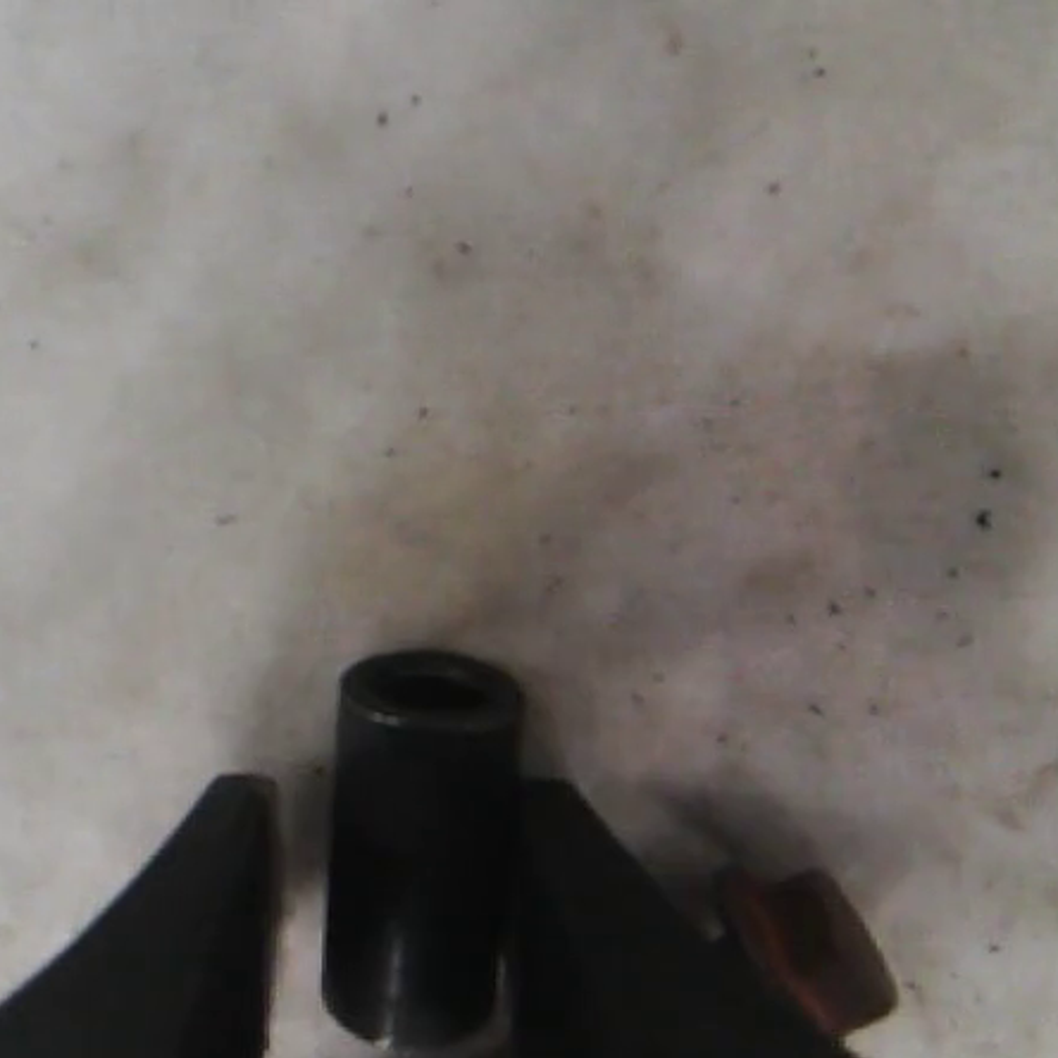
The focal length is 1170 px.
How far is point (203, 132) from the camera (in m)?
0.110
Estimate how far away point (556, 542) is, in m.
0.116
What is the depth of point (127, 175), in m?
0.112
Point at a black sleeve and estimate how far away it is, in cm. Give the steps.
Location: (420, 878)
Edge pixels: (414, 1050), (434, 650)
Size in pixels = √((434 − 414)² + (1050 − 650)²) = 400 px
True size ≈ 3.8 cm
Distance = focal length × true size / size in pixels = 1170 × 3.8 / 400 = 11.1 cm
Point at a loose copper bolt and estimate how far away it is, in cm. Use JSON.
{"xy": [801, 944], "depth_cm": 10.9}
